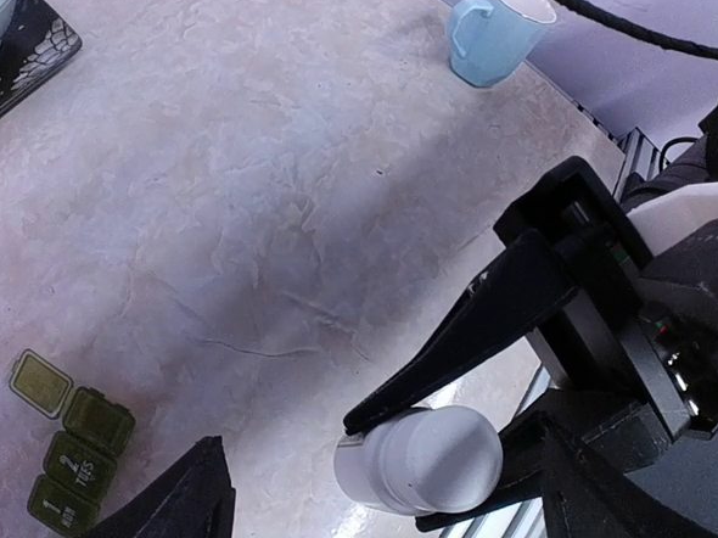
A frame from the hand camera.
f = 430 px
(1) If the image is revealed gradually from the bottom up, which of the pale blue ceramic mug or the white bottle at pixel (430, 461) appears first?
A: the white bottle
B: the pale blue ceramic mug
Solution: A
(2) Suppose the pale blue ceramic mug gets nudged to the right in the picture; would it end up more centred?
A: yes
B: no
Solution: B
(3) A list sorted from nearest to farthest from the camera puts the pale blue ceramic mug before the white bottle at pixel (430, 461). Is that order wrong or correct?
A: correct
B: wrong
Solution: B
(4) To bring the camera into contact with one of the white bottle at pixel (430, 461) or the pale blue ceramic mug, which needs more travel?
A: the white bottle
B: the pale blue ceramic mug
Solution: B
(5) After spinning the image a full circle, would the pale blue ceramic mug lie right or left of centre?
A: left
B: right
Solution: B
